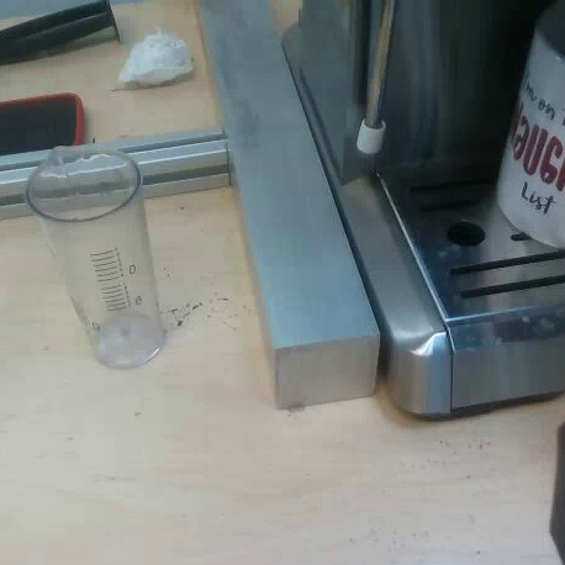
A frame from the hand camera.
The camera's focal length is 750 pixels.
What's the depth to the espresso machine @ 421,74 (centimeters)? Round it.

37 centimeters

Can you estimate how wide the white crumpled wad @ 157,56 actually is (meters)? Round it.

0.05 meters

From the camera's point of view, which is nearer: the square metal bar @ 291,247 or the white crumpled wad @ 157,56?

the square metal bar

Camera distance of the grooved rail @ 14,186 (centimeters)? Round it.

48 centimeters

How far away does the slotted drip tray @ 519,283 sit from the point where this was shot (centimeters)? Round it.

36 centimeters

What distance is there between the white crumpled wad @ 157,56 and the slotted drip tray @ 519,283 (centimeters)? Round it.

35 centimeters

